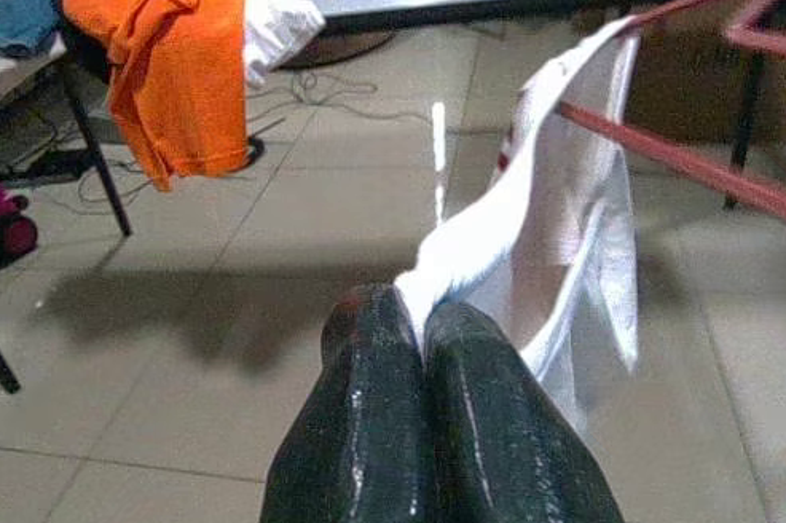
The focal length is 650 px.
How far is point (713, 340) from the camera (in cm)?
117.1
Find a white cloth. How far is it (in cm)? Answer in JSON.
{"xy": [281, 21], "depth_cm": 76.7}
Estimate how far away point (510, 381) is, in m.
0.070
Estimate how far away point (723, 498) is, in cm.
93.3
